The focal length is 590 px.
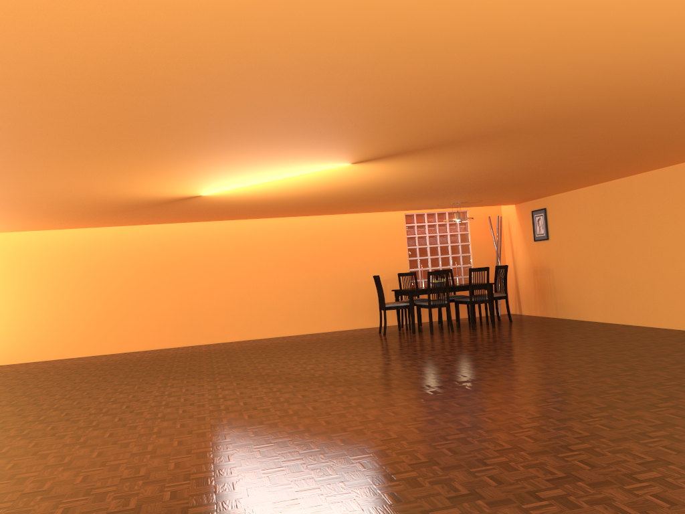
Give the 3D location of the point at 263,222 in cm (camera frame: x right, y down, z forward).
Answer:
(-116, -51, 874)

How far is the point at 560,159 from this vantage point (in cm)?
521

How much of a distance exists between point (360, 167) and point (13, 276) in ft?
18.4

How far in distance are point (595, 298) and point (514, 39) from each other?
5.99 m

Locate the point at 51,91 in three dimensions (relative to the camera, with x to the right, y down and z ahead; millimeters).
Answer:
(-1203, -684, 2450)

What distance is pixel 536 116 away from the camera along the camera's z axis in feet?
11.7

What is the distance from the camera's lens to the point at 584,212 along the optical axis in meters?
7.60

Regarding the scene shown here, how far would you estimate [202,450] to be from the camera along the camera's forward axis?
313cm

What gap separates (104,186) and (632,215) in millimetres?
5600

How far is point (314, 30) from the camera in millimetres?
2045

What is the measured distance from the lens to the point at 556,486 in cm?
226

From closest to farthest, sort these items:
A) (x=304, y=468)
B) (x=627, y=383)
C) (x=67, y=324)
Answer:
(x=304, y=468), (x=627, y=383), (x=67, y=324)

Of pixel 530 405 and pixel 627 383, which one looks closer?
pixel 530 405

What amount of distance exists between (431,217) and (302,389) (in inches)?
211

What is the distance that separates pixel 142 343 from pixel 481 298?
15.4 feet

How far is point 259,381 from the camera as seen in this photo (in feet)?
16.6

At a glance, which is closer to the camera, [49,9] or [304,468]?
[49,9]

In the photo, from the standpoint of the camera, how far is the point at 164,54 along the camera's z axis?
2.15 metres

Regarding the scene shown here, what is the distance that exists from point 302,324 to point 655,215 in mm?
4876

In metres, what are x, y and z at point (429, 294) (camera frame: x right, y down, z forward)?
(1.12, 0.47, 7.58)

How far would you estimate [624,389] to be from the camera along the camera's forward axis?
3738 mm

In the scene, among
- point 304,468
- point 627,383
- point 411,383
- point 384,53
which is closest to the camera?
point 384,53

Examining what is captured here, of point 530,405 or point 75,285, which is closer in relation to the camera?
point 530,405
